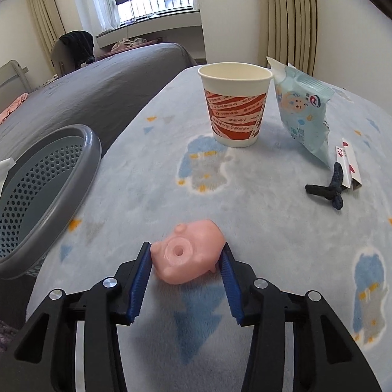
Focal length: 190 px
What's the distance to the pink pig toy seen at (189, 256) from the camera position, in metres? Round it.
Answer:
0.10 metres or so.
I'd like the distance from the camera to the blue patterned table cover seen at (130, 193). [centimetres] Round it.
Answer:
Estimated at 16 centimetres.
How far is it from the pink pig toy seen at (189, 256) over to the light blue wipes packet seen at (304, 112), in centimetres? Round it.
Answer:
Roughly 15 centimetres in a straight line.
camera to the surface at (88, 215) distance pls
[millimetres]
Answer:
That's 153 millimetres.
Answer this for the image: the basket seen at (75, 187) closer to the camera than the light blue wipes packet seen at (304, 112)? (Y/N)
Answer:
N
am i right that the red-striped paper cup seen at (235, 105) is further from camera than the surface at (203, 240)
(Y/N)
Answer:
Y
